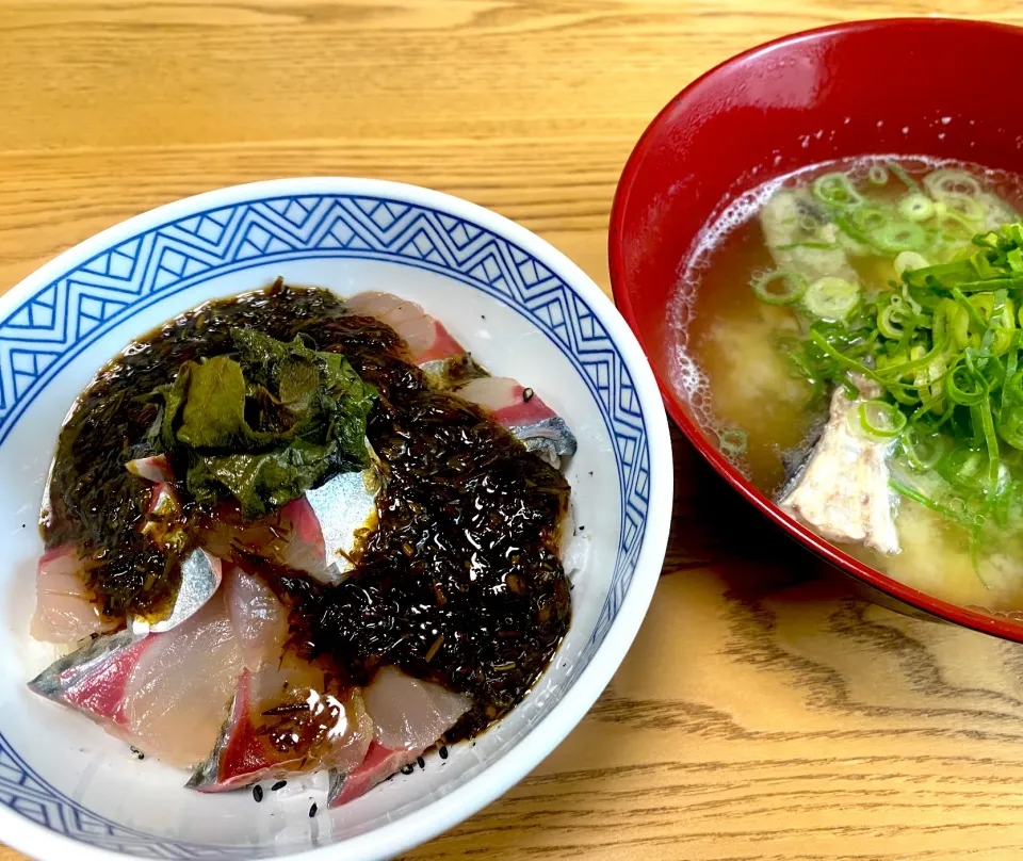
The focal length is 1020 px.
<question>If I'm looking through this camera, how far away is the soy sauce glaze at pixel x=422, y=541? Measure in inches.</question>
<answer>8.7</answer>
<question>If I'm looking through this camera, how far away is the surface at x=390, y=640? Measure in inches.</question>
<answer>8.5</answer>
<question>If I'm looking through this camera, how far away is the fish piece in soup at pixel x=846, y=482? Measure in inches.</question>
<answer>10.5</answer>
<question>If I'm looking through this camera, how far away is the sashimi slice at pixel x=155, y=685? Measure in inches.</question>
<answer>8.4</answer>
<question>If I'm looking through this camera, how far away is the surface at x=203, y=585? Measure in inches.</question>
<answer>8.5</answer>
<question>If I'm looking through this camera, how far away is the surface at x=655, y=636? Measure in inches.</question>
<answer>10.0</answer>
